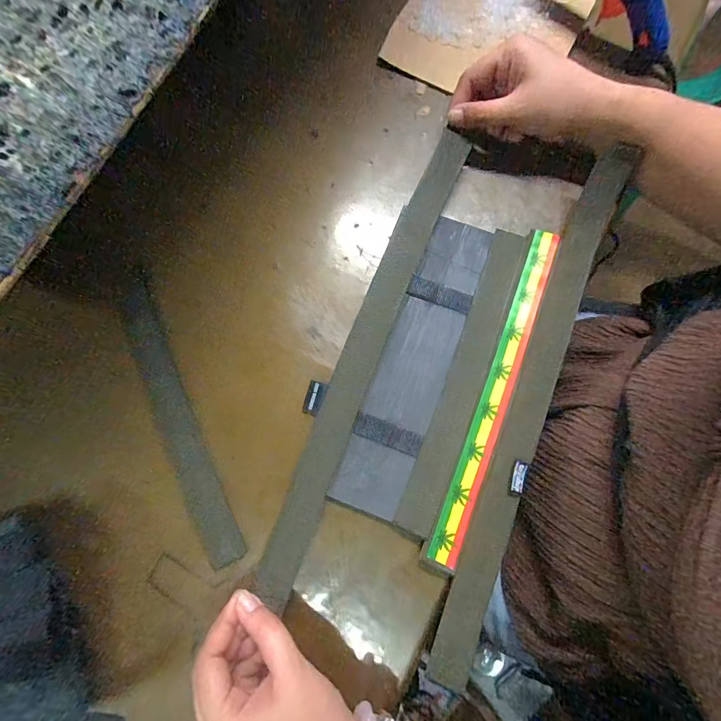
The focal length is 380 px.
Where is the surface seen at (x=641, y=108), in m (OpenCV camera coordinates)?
(0.210, -0.188, 0.284)

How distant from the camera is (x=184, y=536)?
11.10 inches

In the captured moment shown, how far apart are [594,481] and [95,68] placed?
1.293 feet

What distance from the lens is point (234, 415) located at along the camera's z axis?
0.300 metres

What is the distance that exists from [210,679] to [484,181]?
0.410 meters

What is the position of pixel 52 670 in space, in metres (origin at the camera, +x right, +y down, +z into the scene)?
(-0.203, 0.204, 0.251)

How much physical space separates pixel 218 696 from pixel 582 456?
0.953 ft

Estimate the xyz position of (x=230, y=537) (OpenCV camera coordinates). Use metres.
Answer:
(-0.097, 0.131, 0.283)

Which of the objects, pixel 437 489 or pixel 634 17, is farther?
pixel 634 17

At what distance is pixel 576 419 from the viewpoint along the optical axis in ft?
1.035

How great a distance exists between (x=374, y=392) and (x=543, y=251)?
0.592ft

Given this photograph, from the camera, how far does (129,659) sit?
0.260 metres

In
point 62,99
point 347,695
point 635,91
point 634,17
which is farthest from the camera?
point 634,17

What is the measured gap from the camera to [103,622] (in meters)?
0.262

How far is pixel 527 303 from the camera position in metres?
0.307

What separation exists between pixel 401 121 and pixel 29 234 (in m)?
0.309

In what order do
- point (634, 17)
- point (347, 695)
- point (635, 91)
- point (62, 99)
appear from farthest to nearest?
point (634, 17)
point (635, 91)
point (347, 695)
point (62, 99)

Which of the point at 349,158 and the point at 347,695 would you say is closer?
the point at 347,695

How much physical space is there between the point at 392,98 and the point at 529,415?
0.333 m

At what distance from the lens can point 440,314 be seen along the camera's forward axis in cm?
30.7

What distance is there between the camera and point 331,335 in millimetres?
309

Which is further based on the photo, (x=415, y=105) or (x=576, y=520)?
(x=415, y=105)

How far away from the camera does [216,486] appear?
11.41 inches
